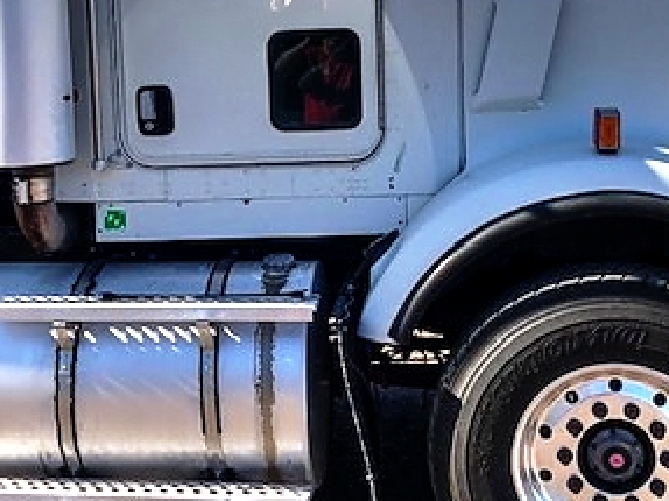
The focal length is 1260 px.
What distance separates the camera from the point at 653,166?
385cm

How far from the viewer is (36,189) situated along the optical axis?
4145 mm

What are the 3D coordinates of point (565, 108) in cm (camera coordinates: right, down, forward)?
(75, -46, 411)

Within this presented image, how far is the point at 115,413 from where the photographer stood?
4047 mm

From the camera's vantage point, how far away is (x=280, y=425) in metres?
3.97

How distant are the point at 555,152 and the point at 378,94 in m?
0.60

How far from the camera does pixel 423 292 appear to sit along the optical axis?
3920 millimetres

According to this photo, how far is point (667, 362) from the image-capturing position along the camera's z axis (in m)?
3.74

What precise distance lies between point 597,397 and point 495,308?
400 mm

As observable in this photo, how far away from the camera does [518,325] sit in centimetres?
382

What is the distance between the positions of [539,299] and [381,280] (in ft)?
1.65

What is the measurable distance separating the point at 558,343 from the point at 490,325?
21 cm

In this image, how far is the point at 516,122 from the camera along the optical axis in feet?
13.6

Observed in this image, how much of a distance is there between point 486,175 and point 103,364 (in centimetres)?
136

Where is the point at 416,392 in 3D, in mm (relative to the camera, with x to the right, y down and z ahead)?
(391, 680, 6168)

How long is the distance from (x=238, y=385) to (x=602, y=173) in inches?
51.0

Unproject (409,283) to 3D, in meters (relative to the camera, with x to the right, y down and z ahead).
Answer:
(0.23, 0.10, 3.95)

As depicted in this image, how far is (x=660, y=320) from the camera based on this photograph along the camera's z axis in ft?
12.3
